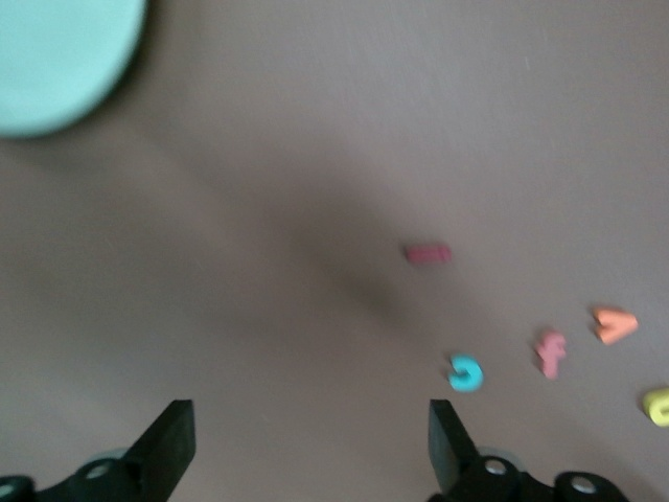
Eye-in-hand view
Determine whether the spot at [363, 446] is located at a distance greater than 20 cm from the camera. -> yep
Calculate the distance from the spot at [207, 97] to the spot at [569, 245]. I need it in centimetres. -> 25.1 cm
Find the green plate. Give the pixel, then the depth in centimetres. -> [52, 63], 24.5 cm
